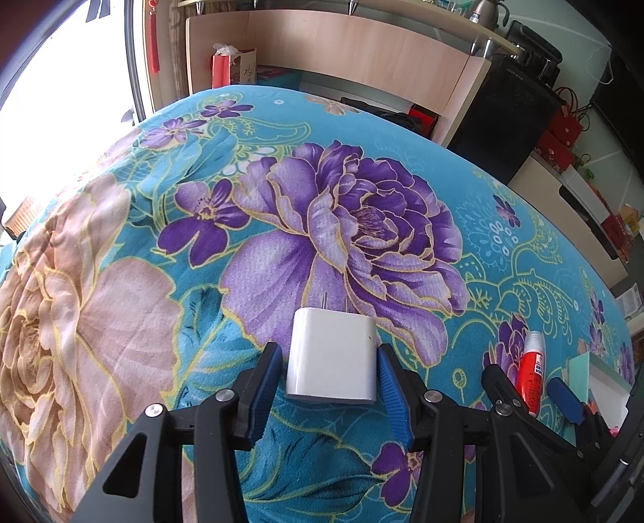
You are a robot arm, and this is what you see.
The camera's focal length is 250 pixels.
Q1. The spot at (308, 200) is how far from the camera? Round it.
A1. 18 cm, roughly.

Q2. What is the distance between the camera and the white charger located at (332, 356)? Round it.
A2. It's 11 cm away.

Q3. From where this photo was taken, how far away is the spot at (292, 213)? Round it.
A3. The depth is 17 cm.

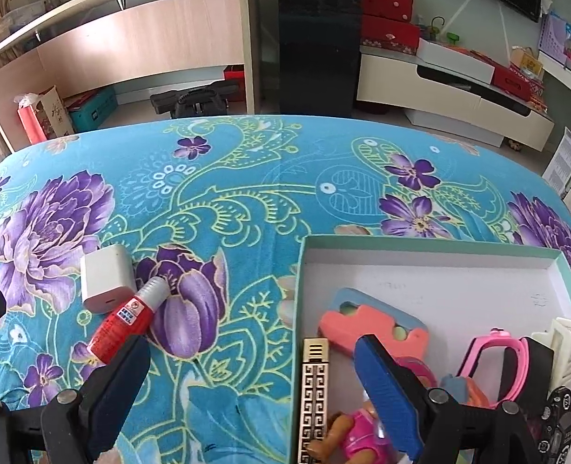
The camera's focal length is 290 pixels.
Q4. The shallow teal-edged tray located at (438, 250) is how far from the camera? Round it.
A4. 20 cm, roughly.

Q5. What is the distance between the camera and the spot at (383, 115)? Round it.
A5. It's 132 cm away.

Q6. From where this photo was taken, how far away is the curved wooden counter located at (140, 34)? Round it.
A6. The depth is 99 cm.

